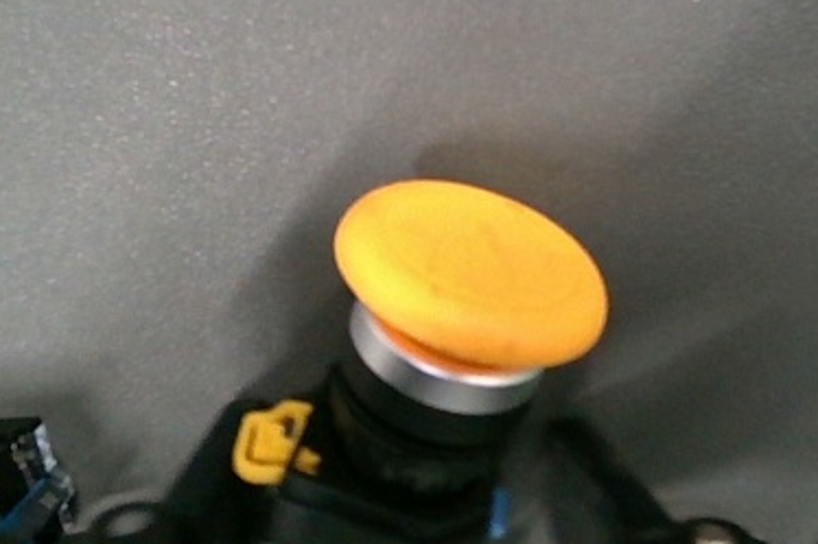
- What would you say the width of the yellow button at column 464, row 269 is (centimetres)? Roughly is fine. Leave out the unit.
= 4
